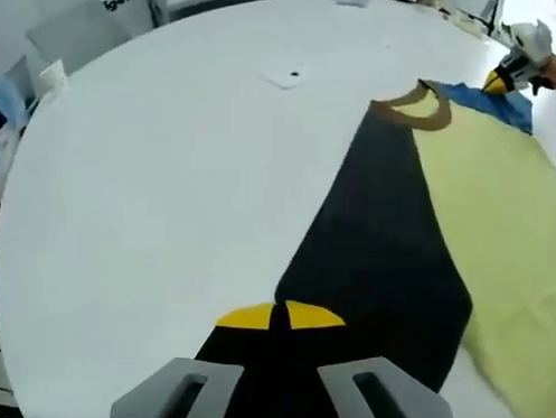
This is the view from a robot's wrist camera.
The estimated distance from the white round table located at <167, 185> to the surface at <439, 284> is 20.7 cm.
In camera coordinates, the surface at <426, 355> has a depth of 9.6 cm.
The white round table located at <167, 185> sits 17.4 cm from the camera.
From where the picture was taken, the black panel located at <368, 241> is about 13.9 cm away.
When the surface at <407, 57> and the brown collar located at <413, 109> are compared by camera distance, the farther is the surface at <407, 57>.
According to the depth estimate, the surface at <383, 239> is 13.9 cm from the camera.
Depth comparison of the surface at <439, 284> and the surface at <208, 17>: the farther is the surface at <208, 17>.
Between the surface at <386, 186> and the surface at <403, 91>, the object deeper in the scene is the surface at <403, 91>.
